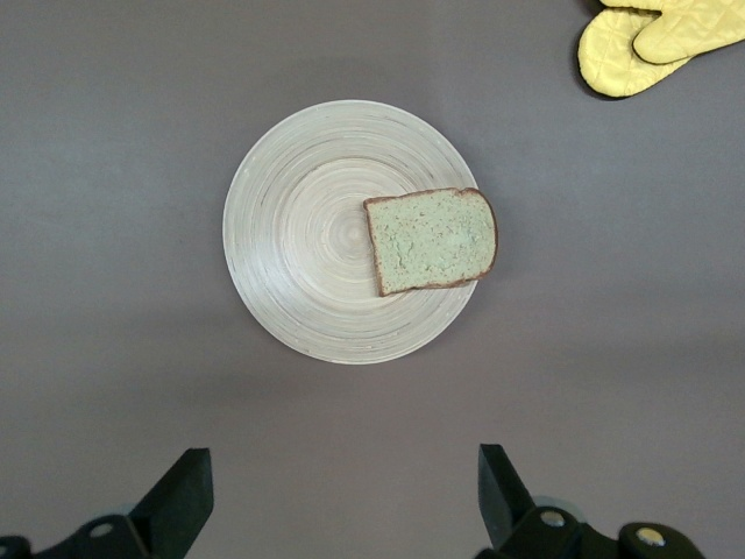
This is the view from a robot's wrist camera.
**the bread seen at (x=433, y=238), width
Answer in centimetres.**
14.0

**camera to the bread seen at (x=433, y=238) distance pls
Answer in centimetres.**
51.0

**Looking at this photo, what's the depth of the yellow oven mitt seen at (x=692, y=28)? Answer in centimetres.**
49.6

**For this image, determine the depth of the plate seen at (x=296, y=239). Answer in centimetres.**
54.7

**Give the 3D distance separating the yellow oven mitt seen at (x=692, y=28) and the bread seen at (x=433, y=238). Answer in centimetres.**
36.7

